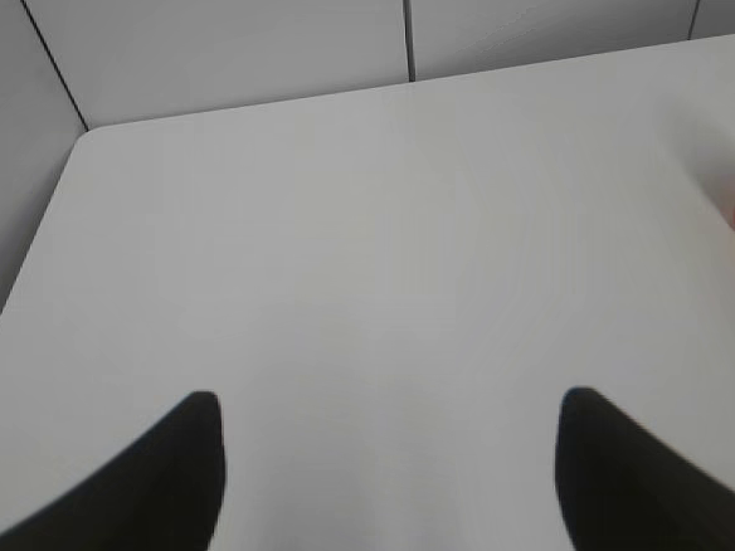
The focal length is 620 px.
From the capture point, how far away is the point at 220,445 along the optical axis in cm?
12.1

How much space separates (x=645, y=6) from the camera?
0.726m

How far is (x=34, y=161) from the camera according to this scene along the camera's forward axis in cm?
63.8

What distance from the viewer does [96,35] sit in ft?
2.185

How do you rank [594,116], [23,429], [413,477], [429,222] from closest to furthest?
1. [413,477]
2. [23,429]
3. [429,222]
4. [594,116]

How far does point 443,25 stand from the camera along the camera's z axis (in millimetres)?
705

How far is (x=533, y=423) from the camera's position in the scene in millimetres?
398

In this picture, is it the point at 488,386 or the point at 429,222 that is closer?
the point at 488,386

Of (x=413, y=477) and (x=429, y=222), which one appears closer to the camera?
(x=413, y=477)

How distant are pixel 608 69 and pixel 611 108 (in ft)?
0.275

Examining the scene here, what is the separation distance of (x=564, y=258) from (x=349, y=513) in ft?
0.852

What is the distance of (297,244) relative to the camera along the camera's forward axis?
54.5 cm

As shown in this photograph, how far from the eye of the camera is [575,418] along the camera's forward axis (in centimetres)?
10.8

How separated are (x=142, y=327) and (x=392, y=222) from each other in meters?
0.225

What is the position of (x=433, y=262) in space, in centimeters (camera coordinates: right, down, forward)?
(5.5, -1.1, 50.9)

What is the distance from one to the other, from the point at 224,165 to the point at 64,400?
0.290 meters

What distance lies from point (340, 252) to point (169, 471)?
0.440 meters

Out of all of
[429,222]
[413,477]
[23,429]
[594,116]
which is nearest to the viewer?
[413,477]

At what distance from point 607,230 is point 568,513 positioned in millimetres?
437

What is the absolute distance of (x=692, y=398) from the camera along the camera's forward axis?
0.397m

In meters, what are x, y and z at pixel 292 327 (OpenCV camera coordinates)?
(-0.057, 0.040, 0.477)

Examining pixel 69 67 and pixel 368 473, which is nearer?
pixel 368 473

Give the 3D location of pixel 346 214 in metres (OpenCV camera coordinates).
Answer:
(-0.019, -0.056, 0.566)
